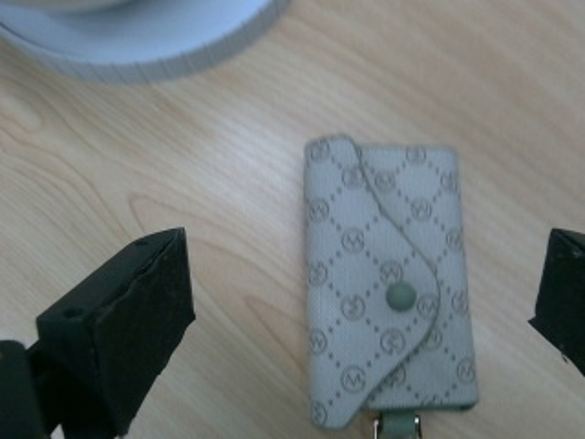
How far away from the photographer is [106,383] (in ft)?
0.214

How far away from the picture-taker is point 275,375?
0.529 ft

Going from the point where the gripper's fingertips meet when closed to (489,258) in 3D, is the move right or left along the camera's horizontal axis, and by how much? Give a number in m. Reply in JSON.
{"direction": "right", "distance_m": 0.068}

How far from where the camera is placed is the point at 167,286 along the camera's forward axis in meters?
0.086

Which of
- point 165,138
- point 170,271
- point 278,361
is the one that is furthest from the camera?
point 165,138

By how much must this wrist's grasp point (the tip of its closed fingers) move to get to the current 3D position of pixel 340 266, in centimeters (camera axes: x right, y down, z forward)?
(-0.1, 1.1, 3.5)

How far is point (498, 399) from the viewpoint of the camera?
0.508 feet

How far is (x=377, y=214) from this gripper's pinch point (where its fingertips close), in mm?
41

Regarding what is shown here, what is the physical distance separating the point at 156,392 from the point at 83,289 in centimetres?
10.8

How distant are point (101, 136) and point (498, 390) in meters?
0.203

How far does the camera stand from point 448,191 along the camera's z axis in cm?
16.1

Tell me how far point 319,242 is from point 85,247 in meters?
0.101

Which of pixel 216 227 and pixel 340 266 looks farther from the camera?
pixel 216 227

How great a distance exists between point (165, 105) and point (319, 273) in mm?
108

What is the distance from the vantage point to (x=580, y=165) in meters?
0.175

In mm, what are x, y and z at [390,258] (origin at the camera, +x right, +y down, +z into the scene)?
(36, 15, 145)

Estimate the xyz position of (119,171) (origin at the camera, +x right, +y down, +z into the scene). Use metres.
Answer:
(-0.076, -0.021, 0.182)

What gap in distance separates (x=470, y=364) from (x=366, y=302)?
45 millimetres

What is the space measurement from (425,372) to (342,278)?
4.5 centimetres

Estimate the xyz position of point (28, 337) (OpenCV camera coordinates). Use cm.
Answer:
(-10.5, 4.7, 16.8)

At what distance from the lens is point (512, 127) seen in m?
0.180

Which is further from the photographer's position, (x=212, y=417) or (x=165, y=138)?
(x=165, y=138)

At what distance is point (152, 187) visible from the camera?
18.0 centimetres

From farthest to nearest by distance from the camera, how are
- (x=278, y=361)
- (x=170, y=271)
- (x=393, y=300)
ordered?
(x=278, y=361) > (x=393, y=300) > (x=170, y=271)

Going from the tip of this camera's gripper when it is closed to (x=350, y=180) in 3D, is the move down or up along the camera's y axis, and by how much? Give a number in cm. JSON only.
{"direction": "up", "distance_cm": 2.2}

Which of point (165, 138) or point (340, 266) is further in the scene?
point (165, 138)

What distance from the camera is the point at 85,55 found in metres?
0.180
